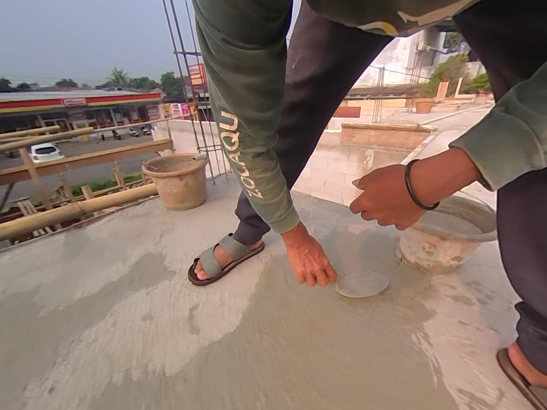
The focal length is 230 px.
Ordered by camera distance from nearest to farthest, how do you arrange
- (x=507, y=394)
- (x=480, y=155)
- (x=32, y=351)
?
1. (x=480, y=155)
2. (x=507, y=394)
3. (x=32, y=351)

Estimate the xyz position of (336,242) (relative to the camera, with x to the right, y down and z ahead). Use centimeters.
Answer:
(21.6, 12.9, 79.2)

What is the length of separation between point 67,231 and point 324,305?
100.6cm

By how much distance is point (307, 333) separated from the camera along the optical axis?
0.495 m

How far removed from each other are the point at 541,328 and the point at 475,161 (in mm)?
318

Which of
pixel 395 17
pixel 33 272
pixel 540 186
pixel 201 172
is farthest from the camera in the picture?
pixel 201 172

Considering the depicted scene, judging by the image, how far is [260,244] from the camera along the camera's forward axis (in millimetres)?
755

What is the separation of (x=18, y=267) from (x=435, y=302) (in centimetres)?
121.5

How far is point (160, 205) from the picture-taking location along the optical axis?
1095 millimetres

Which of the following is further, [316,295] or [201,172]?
[201,172]

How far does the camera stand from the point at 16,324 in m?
0.541

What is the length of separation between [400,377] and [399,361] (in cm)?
2.9

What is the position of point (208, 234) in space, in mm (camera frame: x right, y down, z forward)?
(-241, 111, 858)

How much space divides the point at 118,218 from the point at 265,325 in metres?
0.850

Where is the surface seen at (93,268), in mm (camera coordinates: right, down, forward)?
(-544, 193, 695)

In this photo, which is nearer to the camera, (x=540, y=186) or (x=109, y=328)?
(x=540, y=186)

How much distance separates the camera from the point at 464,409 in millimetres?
373

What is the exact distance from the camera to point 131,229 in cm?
89.3

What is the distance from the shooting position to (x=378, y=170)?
312 millimetres

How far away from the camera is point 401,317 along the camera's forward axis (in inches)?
20.68

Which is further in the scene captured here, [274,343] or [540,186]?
[274,343]

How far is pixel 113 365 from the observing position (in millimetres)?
445

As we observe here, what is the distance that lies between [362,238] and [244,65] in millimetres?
714
